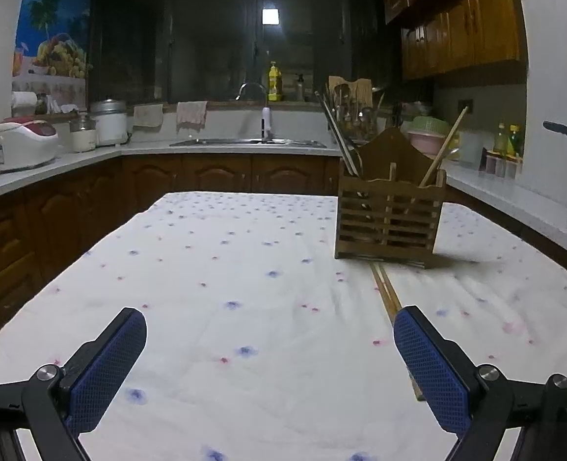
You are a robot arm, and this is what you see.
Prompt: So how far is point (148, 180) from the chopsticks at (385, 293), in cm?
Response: Just about 140.2 centimetres.

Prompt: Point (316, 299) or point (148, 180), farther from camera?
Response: Farther: point (148, 180)

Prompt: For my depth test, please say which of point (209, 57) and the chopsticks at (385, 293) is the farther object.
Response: Farther: point (209, 57)

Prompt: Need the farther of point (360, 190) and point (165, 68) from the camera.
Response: Point (165, 68) lies farther out.

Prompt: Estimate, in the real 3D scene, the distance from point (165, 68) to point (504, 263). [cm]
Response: I get 226.6 centimetres.

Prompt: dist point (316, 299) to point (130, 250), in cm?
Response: ~26.9 centimetres

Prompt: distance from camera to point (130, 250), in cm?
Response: Roughly 39.6 centimetres.

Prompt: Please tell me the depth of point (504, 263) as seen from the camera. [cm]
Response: The depth is 38.8 centimetres.

